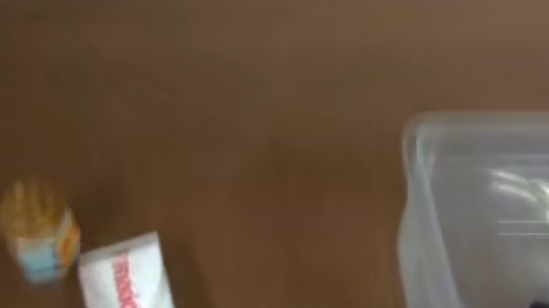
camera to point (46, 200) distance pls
34.3cm.
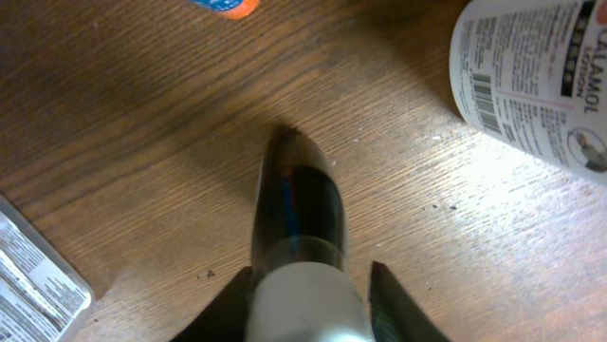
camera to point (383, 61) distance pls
14.8cm.
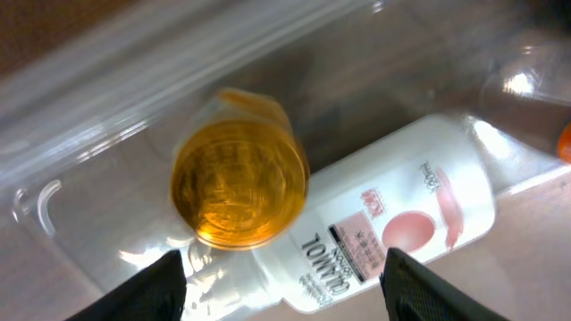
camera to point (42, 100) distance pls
12.9cm.
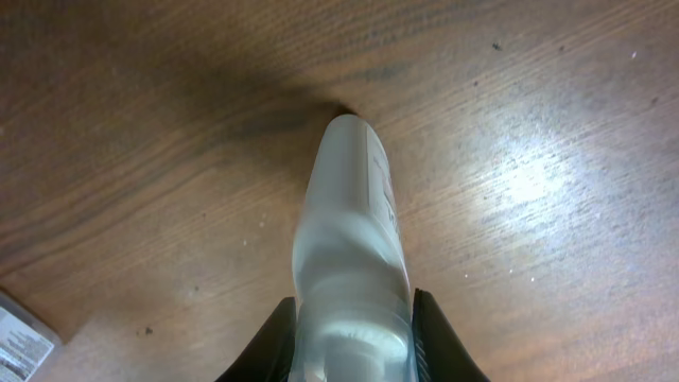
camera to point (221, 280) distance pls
21.3cm.
